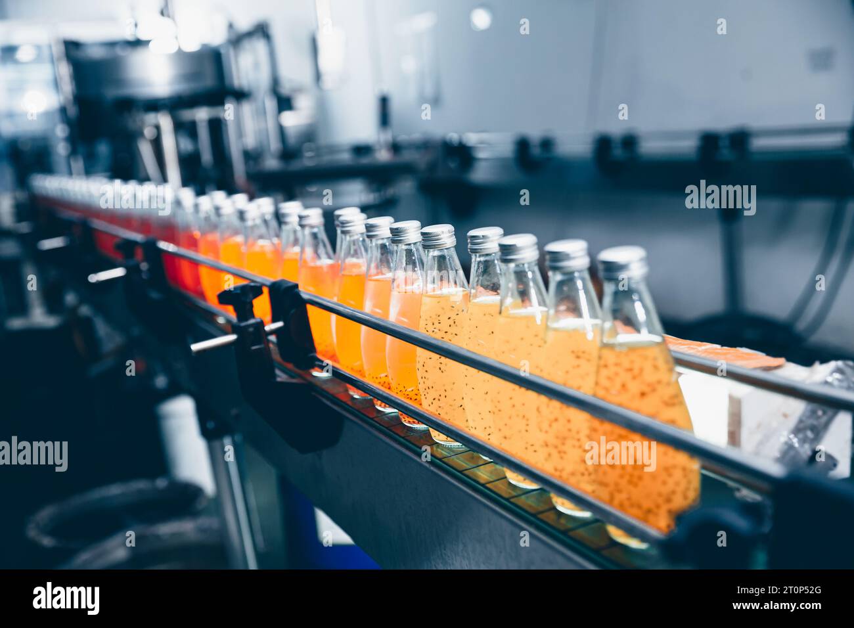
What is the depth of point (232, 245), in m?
1.23
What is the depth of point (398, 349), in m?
0.77
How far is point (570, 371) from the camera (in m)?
0.57
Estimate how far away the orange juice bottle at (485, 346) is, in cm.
66.9
